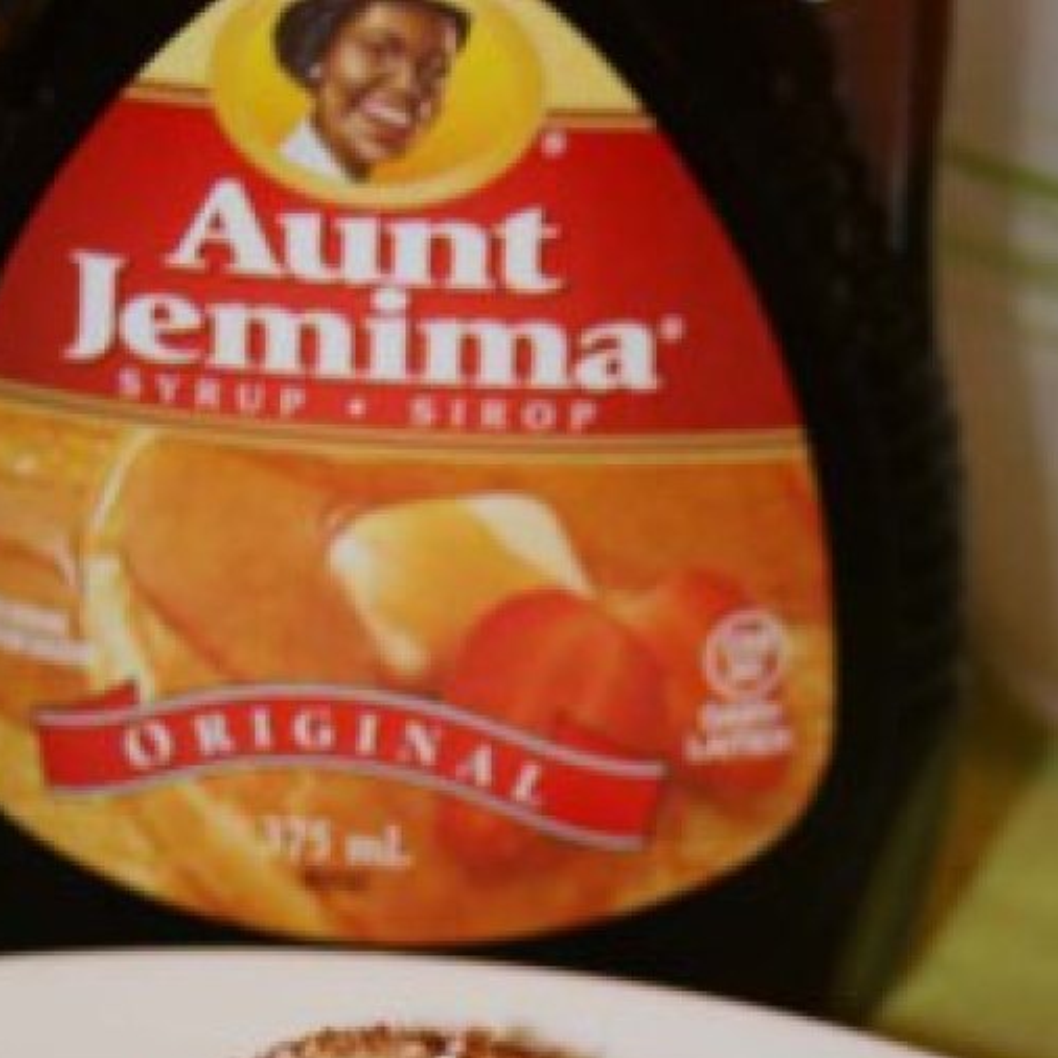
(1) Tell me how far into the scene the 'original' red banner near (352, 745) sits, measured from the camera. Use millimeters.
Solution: Approximately 465 millimeters.
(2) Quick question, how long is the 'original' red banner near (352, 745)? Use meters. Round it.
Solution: Approximately 0.05 meters.
